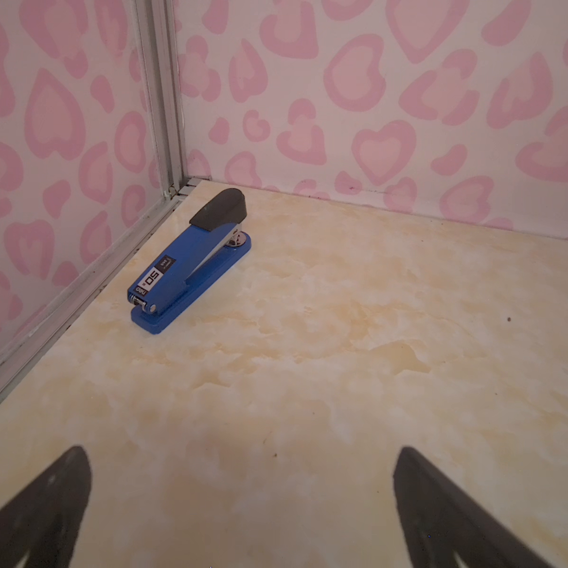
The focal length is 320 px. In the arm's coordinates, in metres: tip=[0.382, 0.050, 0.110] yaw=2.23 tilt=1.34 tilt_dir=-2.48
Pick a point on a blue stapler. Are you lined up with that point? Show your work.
Blue stapler: at (210, 245)
Where the gripper would land if it went straight down: (231, 560)
Gap right in the image ≈ -0.022 m
Gap up in the image ≈ 0.204 m
Image right, in the arm's axes = (cos(yaw), sin(yaw)) = (cos(2.23), sin(2.23)) = (-0.612, 0.790)
Image up, in the arm's axes = (-sin(yaw), cos(yaw)) = (-0.790, -0.612)
Move = gap right × image right + gap up × image up = -0.022 × (-0.612, 0.790) + 0.204 × (-0.790, -0.612) = (-0.148, -0.142) m
Goal = tip + move = (0.382, 0.050) + (-0.148, -0.142) = (0.234, -0.092) m
Distance to move = √((-0.148)² + (-0.142)²) = 0.205 m
Lined up (within 0.02 m)? 0.205 ≥ 0.02, so no
